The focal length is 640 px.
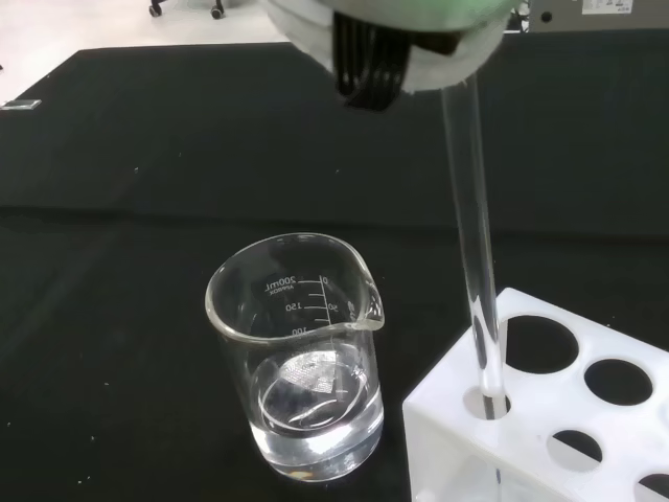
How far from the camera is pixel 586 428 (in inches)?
8.02

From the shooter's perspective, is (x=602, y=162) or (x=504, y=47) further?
(x=504, y=47)

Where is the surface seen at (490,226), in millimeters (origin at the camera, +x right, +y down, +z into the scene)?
(102, -17, 428)

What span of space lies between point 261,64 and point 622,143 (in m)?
0.383

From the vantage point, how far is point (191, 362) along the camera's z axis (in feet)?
1.198

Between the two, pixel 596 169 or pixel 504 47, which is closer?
pixel 596 169

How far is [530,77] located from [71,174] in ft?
1.369

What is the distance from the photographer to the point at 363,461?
30.0cm

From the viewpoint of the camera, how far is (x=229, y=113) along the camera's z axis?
611mm

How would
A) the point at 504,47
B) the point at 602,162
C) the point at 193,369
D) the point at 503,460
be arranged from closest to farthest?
the point at 503,460 → the point at 193,369 → the point at 602,162 → the point at 504,47

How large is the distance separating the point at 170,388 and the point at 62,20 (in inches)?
134.15

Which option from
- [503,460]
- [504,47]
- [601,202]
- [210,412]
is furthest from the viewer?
[504,47]

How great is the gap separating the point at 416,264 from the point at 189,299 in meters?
0.146

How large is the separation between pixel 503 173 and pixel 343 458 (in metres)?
0.268

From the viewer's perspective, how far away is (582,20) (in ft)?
6.289

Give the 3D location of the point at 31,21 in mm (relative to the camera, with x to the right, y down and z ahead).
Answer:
(-1574, -1189, 3317)

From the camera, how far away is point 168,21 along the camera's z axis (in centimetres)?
303.0

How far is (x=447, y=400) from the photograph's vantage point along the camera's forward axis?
8.57 inches

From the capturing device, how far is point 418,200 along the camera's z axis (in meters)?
0.461

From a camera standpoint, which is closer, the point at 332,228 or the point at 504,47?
the point at 332,228

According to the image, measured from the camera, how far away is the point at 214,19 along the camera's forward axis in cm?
296.2

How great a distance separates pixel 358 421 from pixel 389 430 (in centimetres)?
3.4

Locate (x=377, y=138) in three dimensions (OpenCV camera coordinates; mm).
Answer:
(34, -96, 539)
